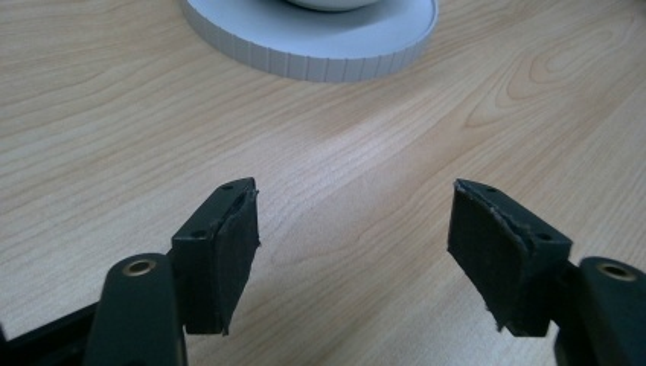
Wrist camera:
The point at (326, 177) appears at a camera distance of fifteen centimetres.
Relative to the camera, the point at (60, 305) sits at a depth of eleven centimetres.
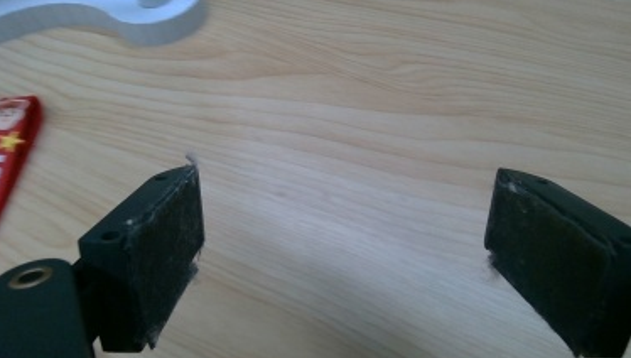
The point at (479, 103) appears at a camera distance of nineteen centimetres.
Relative to the camera, the point at (258, 254) sits at a depth of fifteen centimetres.
